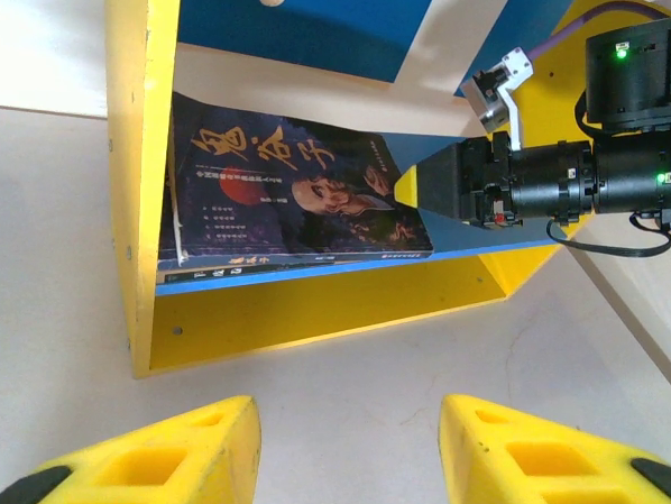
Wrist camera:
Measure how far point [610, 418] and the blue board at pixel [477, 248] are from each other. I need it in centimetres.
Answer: approx. 31.9 centimetres
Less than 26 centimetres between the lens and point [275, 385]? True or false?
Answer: false
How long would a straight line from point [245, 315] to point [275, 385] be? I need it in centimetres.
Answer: approx. 8.1 centimetres
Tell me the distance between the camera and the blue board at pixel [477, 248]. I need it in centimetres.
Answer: approx. 46.5 centimetres
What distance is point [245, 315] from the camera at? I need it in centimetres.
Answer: approx. 47.5 centimetres
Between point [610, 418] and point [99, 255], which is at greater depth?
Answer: point [610, 418]
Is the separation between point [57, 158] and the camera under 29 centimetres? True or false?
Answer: false
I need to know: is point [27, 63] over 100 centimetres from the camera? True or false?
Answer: false
